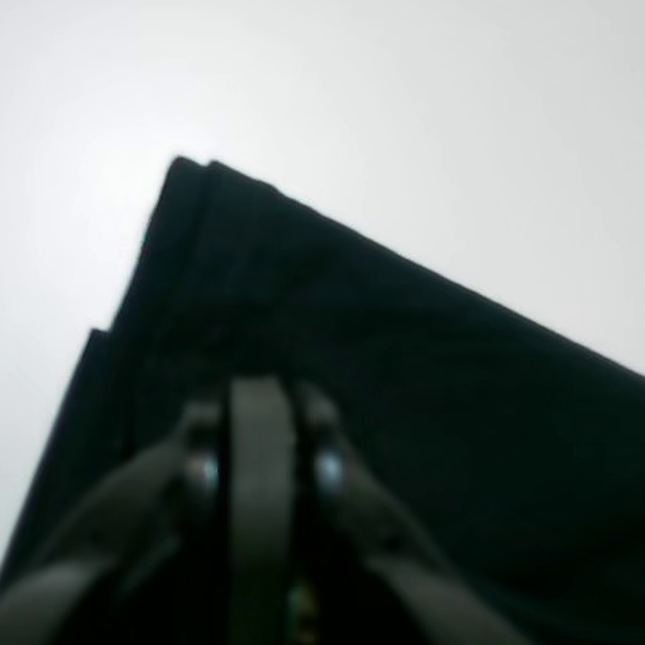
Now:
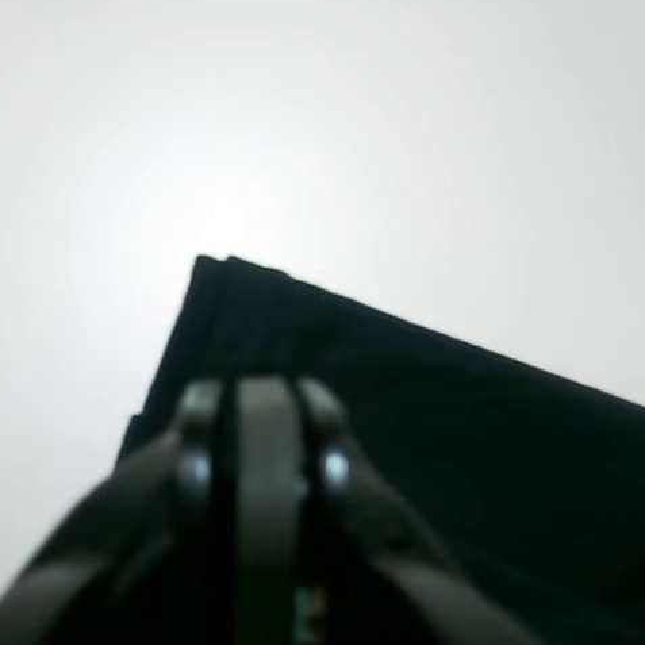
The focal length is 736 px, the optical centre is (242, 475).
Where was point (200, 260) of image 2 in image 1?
[178, 162]
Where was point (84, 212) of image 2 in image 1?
[42, 99]
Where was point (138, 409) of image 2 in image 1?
[103, 325]
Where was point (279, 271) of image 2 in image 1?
[268, 184]
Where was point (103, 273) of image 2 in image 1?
[61, 172]
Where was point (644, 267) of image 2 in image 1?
[629, 228]
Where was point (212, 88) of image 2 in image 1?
out of view
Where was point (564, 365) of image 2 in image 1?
[548, 323]
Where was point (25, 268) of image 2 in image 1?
out of view
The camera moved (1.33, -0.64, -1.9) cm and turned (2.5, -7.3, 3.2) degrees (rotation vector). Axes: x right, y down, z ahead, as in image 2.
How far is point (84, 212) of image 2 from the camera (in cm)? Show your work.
Match in image 1: (42, 99)
Lens distortion: small
Without the rotation = (42, 99) rotated by (-2.5, 7.3, -3.2) degrees = (124, 157)
Disparity in y = 157 - 212 = -55 px
Pixels from centre = 157 - 475 = -318 px
Depth = (focal length * move down - pixels from centre * move ahead) / disparity = (736 * (-0.64) - (-318) * (-1.9)) / (-55) = (-471.04 - 604.2) / (-55) = -1075.24 / (-55) = 19.5 cm
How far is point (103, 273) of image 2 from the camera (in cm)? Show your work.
Match in image 1: (61, 172)
Lens distortion: small
Without the rotation = (61, 172) rotated by (-2.5, 7.3, -3.2) degrees = (145, 223)
Disparity in y = 223 - 273 = -50 px
Pixels from centre = 223 - 475 = -252 px
Depth = (focal length * move down - pixels from centre * move ahead) / disparity = (736 * (-0.64) - (-252) * (-1.9)) / (-50) = (-471.04 - 478.8) / (-50) = -949.84 / (-50) = 19.0 cm
